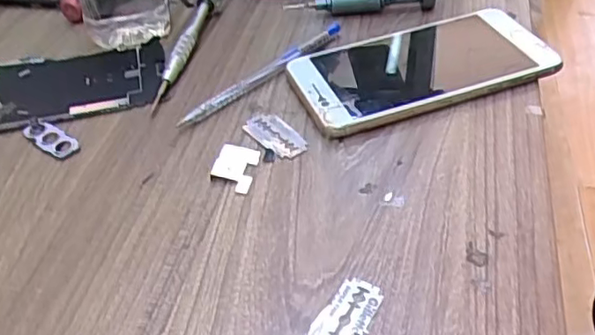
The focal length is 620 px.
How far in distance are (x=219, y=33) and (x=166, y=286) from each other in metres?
0.223

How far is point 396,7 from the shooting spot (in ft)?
1.462

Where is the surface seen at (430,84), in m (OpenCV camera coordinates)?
(0.100, -0.062, 0.466)

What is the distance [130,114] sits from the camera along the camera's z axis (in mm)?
381

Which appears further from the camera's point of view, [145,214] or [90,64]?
[90,64]

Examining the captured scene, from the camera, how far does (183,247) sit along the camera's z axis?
29.7 cm

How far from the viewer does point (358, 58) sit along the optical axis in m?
0.419

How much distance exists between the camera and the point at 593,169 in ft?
4.606

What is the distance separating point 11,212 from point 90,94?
0.331ft

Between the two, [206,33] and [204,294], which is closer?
[204,294]

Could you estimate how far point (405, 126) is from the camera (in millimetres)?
350

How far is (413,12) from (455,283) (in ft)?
0.765

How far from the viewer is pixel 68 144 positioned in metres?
0.356

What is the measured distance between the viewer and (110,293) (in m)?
0.278

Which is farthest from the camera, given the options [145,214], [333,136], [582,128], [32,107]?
[582,128]

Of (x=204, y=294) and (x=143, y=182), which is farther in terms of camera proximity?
(x=143, y=182)

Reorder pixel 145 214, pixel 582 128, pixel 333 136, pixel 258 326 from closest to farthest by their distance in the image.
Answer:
pixel 258 326 < pixel 145 214 < pixel 333 136 < pixel 582 128

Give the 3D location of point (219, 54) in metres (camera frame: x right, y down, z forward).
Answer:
(-0.053, -0.078, 0.428)

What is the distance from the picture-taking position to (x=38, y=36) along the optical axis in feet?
1.539

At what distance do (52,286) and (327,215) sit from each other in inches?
5.19

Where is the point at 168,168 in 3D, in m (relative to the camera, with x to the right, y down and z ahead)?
(-0.070, 0.001, 0.340)

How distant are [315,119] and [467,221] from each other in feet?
0.355

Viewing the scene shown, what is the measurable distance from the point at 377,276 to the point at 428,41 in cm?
21.0
